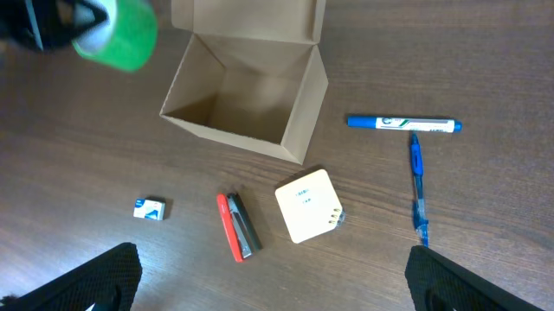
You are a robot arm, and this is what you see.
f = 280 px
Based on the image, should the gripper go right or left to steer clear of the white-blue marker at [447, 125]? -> left
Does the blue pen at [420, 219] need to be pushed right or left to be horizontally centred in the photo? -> left
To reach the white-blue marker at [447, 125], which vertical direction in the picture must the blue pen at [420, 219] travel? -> up
